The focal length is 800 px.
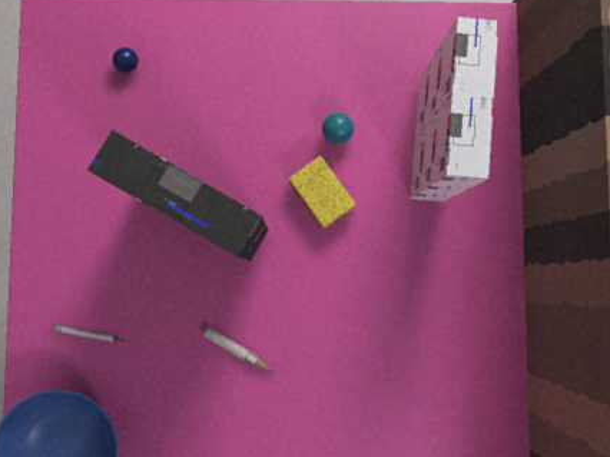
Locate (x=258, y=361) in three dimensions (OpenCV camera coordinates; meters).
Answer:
(-0.070, 0.200, 1.215)

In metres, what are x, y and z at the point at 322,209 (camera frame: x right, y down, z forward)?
(0.027, -0.028, 1.204)

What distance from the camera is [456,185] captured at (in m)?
1.039

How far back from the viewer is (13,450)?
119.0 centimetres

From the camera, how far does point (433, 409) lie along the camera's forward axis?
4.031 ft

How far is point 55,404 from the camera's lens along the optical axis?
1203 millimetres

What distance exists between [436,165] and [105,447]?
25.15 inches

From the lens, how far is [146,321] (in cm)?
123.0

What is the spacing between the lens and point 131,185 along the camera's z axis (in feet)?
3.096

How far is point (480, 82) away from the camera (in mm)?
958

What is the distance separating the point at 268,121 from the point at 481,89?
0.401 meters

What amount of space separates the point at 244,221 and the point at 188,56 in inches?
16.68

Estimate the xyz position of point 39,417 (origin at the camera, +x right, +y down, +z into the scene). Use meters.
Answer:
(-0.390, 0.277, 1.206)

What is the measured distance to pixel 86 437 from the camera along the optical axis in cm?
121.5

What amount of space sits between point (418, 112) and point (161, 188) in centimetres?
47.1

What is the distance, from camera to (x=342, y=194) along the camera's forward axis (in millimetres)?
1206

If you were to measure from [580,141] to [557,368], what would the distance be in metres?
0.319
